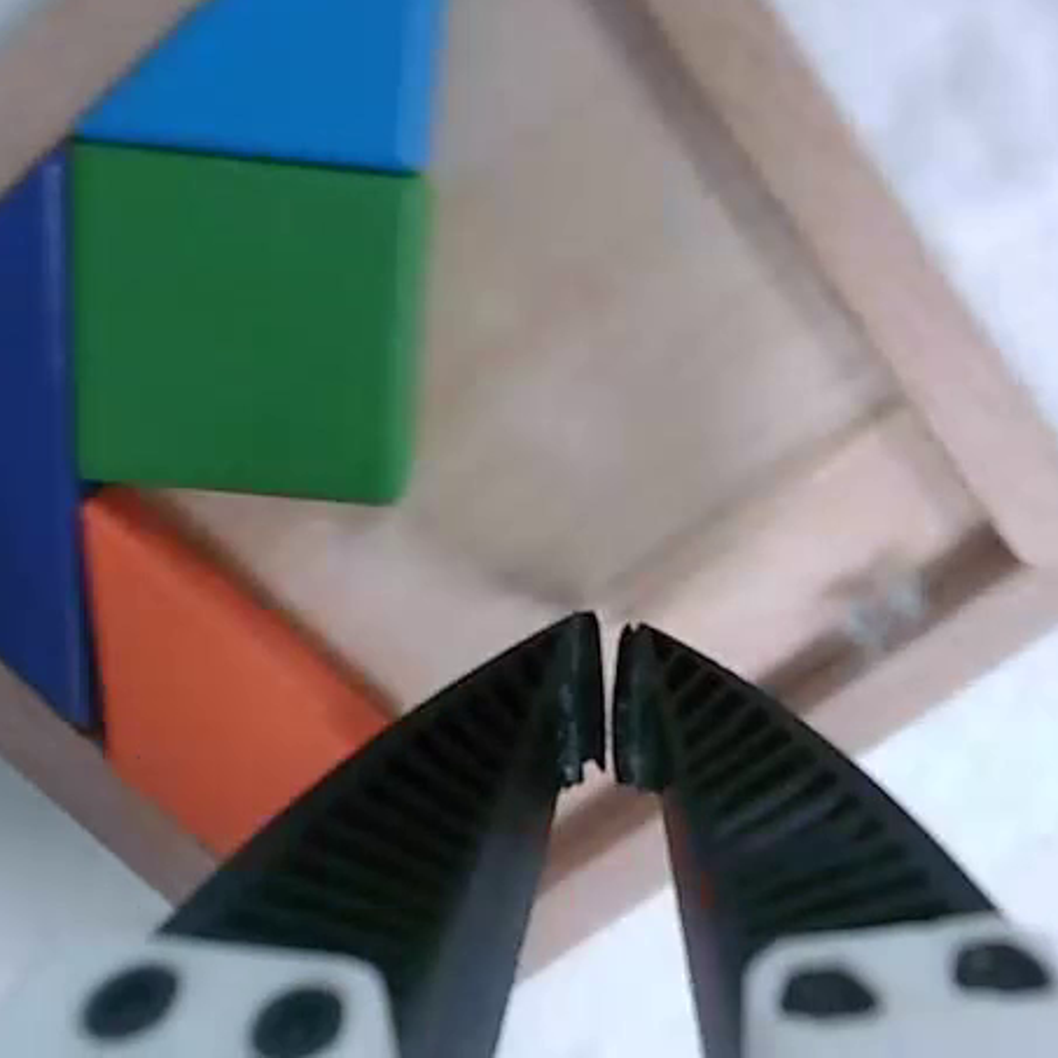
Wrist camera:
> Can you estimate how wide the green square near (241,323) actually is, in cm?
3.5 cm
> Between the light blue triangle near (302,43) and the green square near (241,323), how far is it, in cm?
2.9 cm
> What's the camera depth reading for the light blue triangle near (302,43), in cm?
10.3 cm
